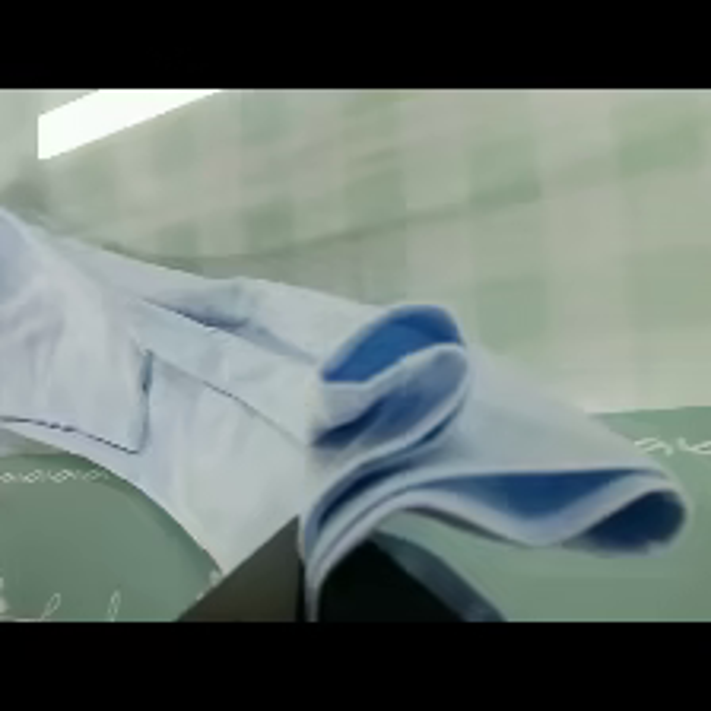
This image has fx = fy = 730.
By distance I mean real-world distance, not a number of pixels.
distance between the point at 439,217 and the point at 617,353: 130 millimetres.
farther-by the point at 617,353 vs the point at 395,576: 224 millimetres.
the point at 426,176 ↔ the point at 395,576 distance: 337 millimetres.
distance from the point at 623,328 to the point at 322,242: 192 millimetres.
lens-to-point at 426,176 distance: 438 millimetres.
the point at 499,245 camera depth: 411 millimetres.
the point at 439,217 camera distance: 431 millimetres.
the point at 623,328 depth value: 376 millimetres.
